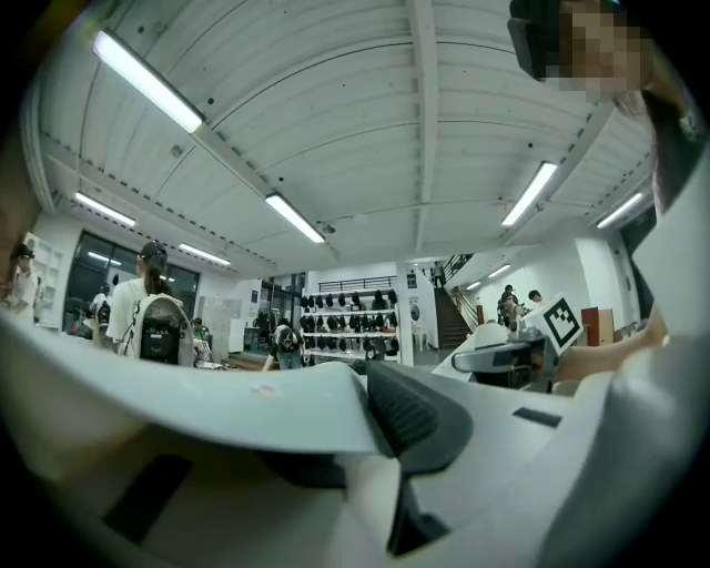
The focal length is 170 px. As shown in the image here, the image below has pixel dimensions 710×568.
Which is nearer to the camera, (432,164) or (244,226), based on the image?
(432,164)

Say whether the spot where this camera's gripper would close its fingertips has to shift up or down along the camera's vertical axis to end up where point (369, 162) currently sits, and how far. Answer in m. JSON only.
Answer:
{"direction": "up", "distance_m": 1.405}

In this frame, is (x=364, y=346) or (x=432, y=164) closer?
(x=432, y=164)

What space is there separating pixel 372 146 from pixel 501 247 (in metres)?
3.523

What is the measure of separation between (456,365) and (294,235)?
3.384 meters

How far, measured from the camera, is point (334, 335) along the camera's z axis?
3161 millimetres

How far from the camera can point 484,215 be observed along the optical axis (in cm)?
239.1

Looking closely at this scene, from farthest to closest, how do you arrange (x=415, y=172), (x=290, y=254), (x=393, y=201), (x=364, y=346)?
(x=290, y=254) > (x=364, y=346) > (x=393, y=201) > (x=415, y=172)

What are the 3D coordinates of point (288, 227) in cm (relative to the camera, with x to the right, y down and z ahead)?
(-121.6, -99.7, 286.1)

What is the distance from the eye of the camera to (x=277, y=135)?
1231mm

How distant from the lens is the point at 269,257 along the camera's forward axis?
161.61 inches

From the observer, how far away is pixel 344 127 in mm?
1224

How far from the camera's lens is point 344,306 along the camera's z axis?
3.276 meters

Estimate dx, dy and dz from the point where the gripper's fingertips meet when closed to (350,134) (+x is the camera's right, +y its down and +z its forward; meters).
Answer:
(-0.059, -1.490, 1.198)

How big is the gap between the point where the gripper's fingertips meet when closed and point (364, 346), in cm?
307.2

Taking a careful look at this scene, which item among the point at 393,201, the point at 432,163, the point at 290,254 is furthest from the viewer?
the point at 290,254

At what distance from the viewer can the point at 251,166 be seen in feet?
5.006

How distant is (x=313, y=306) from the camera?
11.201ft

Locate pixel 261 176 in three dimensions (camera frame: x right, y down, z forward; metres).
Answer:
(-1.160, -1.302, 1.697)

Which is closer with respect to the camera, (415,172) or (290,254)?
(415,172)

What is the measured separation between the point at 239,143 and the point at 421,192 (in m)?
2.172

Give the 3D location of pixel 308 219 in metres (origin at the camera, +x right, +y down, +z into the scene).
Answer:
(-0.778, -1.062, 2.647)

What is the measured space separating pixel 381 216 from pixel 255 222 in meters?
2.185

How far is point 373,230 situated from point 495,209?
2209 mm

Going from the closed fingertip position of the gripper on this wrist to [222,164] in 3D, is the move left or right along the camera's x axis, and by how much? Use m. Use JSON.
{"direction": "left", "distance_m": 1.332}

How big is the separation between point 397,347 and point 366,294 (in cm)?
113.8

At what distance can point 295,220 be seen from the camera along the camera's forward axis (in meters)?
2.055
